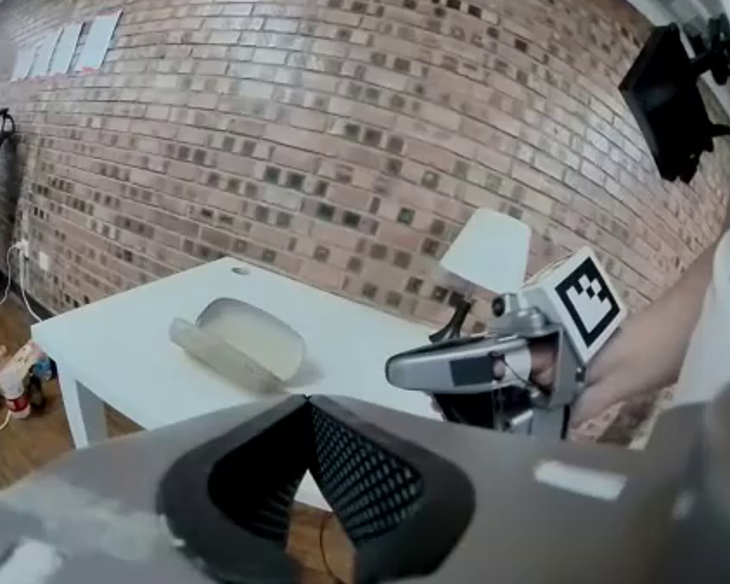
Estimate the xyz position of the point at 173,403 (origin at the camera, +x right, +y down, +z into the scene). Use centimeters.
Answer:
(-20.1, 13.1, 22.8)

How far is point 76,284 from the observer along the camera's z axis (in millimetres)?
737

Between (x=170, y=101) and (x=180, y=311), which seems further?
(x=170, y=101)

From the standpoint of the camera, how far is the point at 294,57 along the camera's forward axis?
0.579 m

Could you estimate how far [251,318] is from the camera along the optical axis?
35.9 cm

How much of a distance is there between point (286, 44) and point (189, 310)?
2.682 ft

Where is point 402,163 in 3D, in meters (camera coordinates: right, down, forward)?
(0.116, -0.356, 0.692)

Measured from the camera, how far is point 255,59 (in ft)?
1.860

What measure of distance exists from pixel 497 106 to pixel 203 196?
951mm

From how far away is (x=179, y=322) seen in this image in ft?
0.871

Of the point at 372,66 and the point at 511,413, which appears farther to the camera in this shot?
the point at 372,66

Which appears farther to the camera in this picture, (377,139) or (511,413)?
(377,139)

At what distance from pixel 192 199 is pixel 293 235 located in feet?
1.197

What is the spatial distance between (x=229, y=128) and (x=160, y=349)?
695 millimetres

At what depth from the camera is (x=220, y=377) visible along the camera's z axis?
0.301 metres

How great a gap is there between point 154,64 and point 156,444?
117.4cm

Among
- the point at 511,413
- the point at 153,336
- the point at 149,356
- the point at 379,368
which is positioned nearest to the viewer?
the point at 511,413

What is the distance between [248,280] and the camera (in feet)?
2.073

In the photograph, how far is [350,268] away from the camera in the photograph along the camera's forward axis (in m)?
0.770

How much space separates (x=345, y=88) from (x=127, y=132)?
2.656 ft

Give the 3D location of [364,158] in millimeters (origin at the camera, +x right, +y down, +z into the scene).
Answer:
(10, -373, 682)

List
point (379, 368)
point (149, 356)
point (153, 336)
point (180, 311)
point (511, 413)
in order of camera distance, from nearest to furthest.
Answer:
point (511, 413), point (149, 356), point (153, 336), point (180, 311), point (379, 368)

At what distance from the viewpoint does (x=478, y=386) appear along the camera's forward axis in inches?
7.78
